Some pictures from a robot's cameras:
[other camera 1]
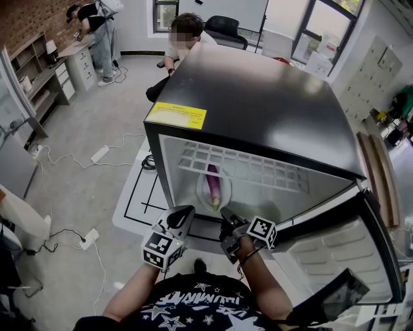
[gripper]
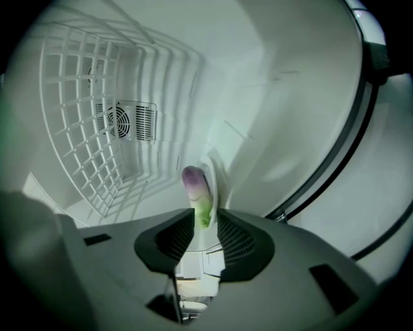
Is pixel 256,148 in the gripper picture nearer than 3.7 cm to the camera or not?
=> Nope.
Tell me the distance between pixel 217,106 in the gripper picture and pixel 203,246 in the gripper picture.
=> About 31.7 cm.
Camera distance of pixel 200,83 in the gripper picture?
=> About 16.9 cm.
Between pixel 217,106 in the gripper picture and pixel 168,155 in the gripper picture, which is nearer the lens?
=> Pixel 217,106 in the gripper picture.
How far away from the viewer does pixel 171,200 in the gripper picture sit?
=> About 26.4 cm.
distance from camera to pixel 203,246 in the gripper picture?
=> About 18.0 cm.
